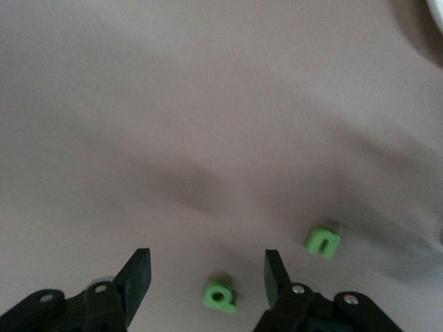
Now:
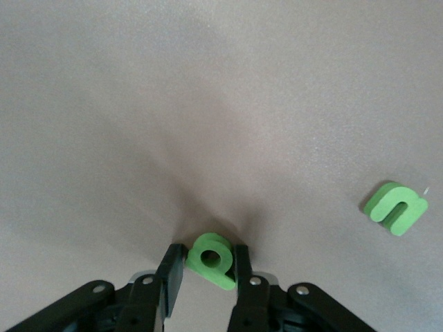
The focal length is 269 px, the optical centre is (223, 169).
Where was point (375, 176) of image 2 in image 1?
[306, 227]
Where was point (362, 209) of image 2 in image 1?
[304, 244]
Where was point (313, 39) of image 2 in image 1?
[249, 164]
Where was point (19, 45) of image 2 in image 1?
[84, 204]
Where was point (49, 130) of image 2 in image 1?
[109, 245]
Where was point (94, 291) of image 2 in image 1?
on the gripper
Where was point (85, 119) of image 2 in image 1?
[129, 234]
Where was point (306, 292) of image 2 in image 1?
on the gripper
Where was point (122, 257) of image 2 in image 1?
[167, 306]
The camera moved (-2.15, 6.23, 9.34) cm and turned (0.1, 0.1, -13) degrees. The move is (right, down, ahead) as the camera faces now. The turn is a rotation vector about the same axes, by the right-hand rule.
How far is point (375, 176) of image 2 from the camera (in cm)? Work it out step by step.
In image 1: (306, 227)
Lens distortion: small
With the camera's turn undone = (306, 227) rotated by (-0.1, -0.1, 13) degrees = (290, 245)
Shift in x = 290 - 375 = -85 px
Pixels from centre = 290 - 223 = 67 px
Depth = (focal length * move right - pixels from centre * move ahead) / shift = (269 * (-2.15) - 67 * 9.34) / (-85) = (-578.35 - 625.78) / (-85) = -1204.13 / (-85) = 14.2 cm
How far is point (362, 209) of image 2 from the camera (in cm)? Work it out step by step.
In image 1: (304, 244)
Lens distortion: small
With the camera's turn undone = (304, 244) rotated by (-0.1, -0.1, 13) degrees = (285, 261)
Shift in x = 285 - 362 = -77 px
Pixels from centre = 285 - 223 = 62 px
Depth = (focal length * move right - pixels from centre * move ahead) / shift = (269 * (-2.15) - 62 * 9.34) / (-77) = (-578.35 - 579.08) / (-77) = -1157.43 / (-77) = 15.0 cm
